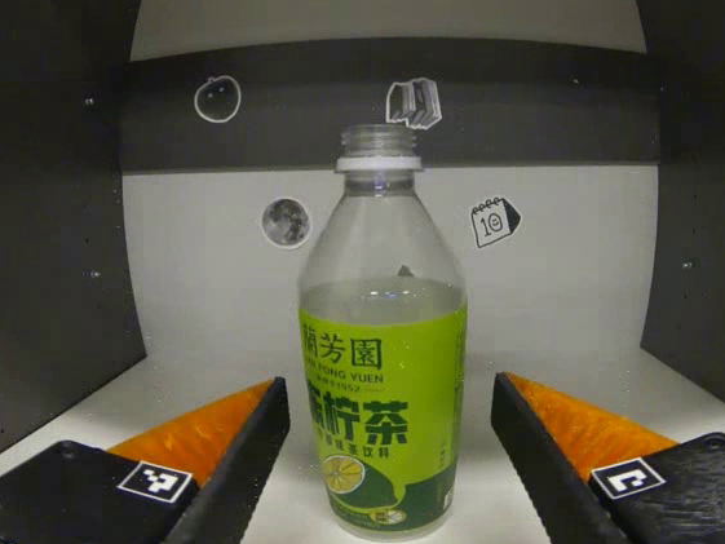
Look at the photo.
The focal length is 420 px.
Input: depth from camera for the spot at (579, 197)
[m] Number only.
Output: 0.294
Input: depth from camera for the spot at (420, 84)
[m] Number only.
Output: 0.271
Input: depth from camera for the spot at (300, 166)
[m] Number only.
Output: 0.295
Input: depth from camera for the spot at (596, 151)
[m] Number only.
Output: 0.281
